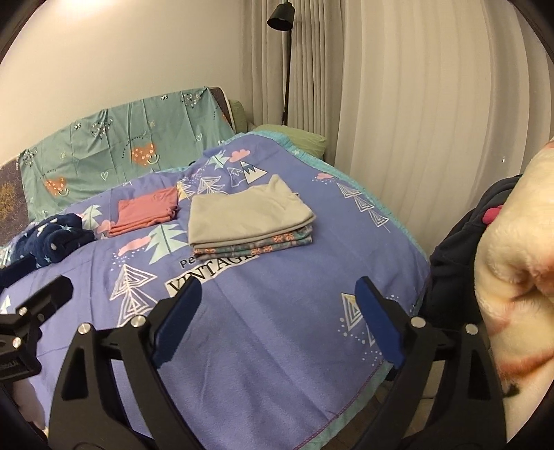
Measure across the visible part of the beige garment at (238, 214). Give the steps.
Actual size ≈ 21.7 cm
Endpoints: (188, 228), (299, 198)
Apparent size = √((299 - 188)² + (228 - 198)²) = 115 px
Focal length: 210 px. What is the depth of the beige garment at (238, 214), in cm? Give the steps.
Depth = focal length × actual size / apparent size = 210 × 21.7 / 115 = 39.6 cm
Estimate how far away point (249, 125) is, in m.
1.413
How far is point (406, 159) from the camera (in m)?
0.717
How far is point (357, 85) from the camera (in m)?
0.792
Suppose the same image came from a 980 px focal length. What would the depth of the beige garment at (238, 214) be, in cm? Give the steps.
Depth = focal length × actual size / apparent size = 980 × 21.7 / 115 = 184.9 cm
